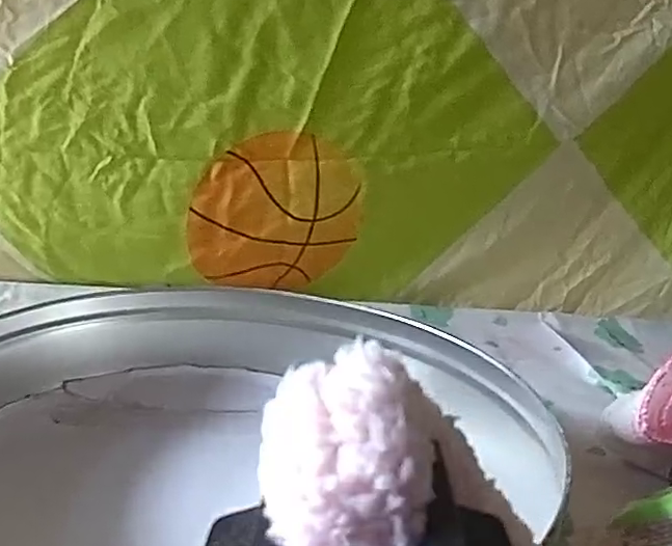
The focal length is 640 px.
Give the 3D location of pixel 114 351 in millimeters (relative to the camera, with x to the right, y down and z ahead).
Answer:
(-124, 43, 339)

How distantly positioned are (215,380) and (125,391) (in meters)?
0.052

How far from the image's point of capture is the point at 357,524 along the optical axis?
0.080 metres

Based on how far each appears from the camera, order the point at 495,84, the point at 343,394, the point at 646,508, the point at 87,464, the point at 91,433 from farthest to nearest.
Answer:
1. the point at 495,84
2. the point at 91,433
3. the point at 87,464
4. the point at 646,508
5. the point at 343,394

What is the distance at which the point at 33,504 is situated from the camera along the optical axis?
23.3cm

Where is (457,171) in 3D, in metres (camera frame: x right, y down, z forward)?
(0.102, -0.086, 0.526)

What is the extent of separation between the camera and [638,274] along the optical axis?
0.584 meters

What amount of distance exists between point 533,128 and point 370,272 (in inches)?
7.51

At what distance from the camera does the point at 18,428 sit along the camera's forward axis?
0.281m

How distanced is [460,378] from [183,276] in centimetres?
31.0

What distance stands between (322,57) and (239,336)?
0.244 meters

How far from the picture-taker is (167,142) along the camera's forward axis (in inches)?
19.22

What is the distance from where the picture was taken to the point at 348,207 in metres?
0.524

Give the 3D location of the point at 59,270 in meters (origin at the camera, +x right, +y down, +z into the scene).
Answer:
(-0.243, -0.004, 0.521)

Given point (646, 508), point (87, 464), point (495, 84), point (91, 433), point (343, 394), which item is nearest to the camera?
point (343, 394)

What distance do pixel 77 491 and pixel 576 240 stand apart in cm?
48.7

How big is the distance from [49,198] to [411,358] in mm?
347

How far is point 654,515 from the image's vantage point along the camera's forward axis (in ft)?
0.697

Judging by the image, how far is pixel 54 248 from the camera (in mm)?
511

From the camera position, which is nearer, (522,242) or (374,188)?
(374,188)

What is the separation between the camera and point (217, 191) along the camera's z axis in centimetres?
50.5

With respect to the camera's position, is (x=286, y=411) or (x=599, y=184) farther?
(x=599, y=184)

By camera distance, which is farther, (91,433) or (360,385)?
(91,433)
